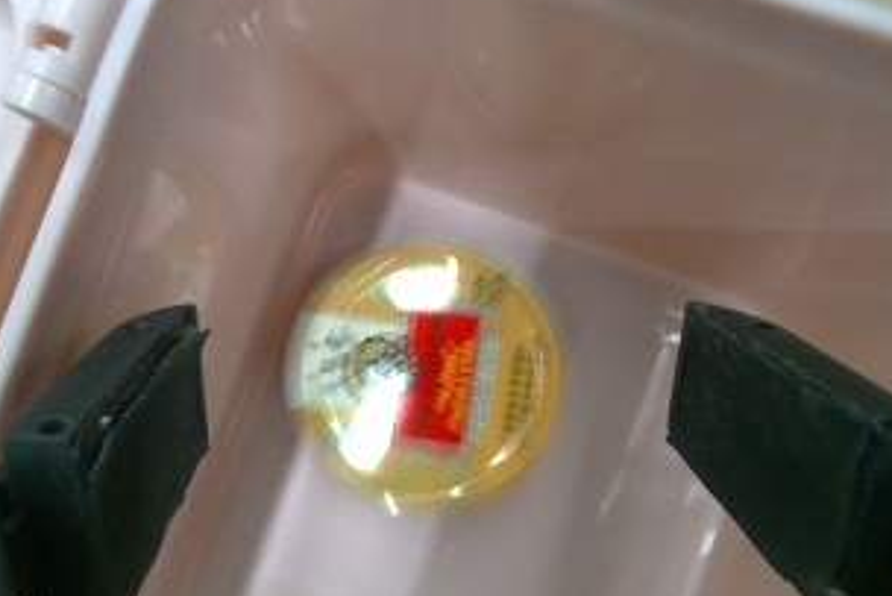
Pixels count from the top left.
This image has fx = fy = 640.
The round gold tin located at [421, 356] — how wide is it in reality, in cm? roughly 6.5 centimeters
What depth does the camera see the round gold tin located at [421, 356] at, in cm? roughly 16.6 centimeters
